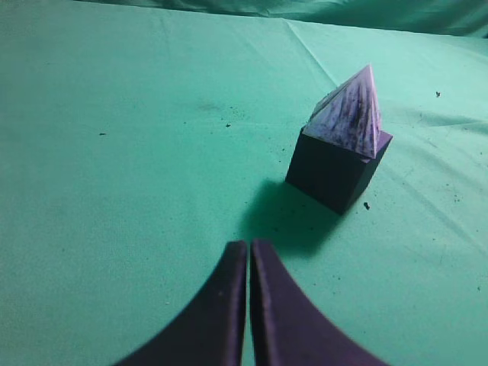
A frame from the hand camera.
Operator: How far away is the cube at <335, 170> from the hand's fingertips?
A) 17.1 centimeters
B) 51.9 centimeters
C) 29.8 centimeters
D) 90.4 centimeters
Robot: A
Operator: From fingertips to the pyramid at <350, 114>, what's the distance?
A) 17.4 centimeters
B) 8.0 centimeters
Robot: A
